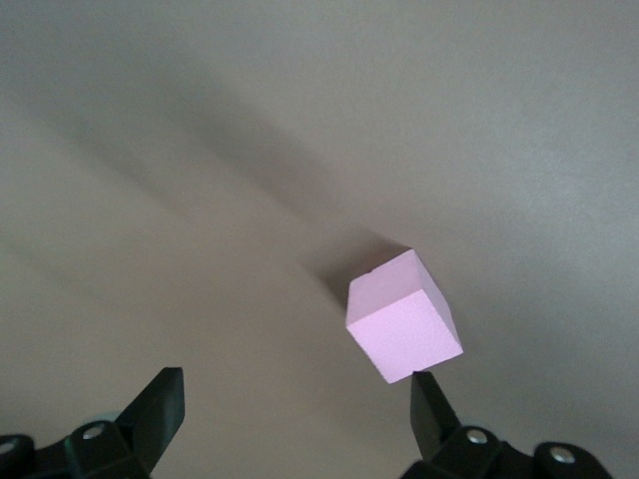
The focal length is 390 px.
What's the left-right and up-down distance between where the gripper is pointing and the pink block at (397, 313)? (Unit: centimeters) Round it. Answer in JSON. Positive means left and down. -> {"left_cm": -6, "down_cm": -1}
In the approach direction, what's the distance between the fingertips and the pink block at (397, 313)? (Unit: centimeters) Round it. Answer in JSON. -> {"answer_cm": 9}
